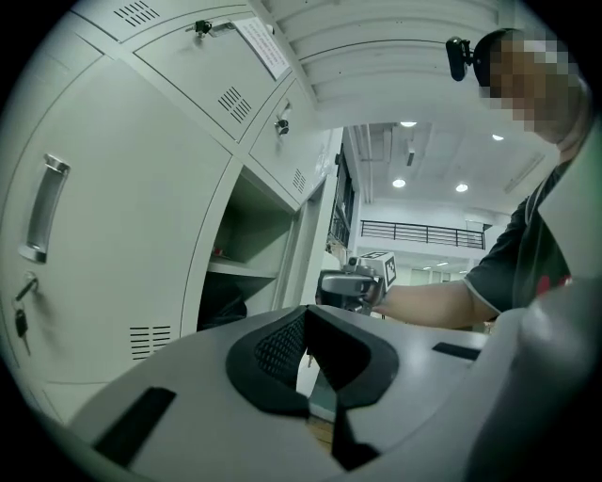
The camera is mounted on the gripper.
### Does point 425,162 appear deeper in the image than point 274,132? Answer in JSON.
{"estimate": true}

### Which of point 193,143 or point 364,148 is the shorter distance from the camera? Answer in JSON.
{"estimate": "point 193,143"}

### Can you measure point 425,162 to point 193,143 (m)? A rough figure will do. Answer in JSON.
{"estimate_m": 6.3}

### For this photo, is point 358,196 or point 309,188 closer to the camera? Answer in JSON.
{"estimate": "point 309,188"}

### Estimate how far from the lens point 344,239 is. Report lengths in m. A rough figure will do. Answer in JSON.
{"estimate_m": 4.9}

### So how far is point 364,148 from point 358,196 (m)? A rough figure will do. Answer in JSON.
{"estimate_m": 2.1}

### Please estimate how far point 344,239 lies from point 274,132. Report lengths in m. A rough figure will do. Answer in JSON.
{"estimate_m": 4.8}

